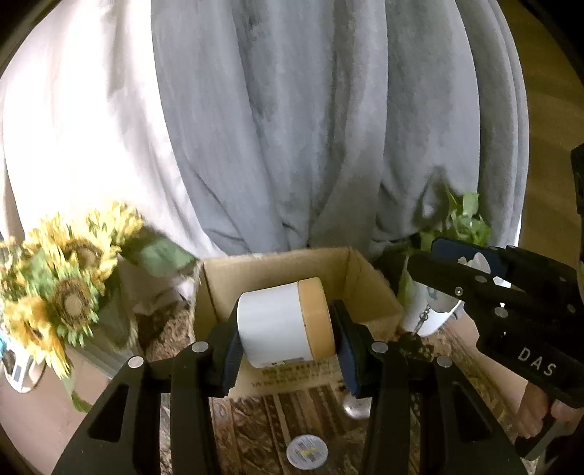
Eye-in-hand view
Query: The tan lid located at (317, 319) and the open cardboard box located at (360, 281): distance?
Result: They're about 26.0 cm apart.
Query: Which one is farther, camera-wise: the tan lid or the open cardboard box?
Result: Farther: the open cardboard box
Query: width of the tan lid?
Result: Maybe 1.0 cm.
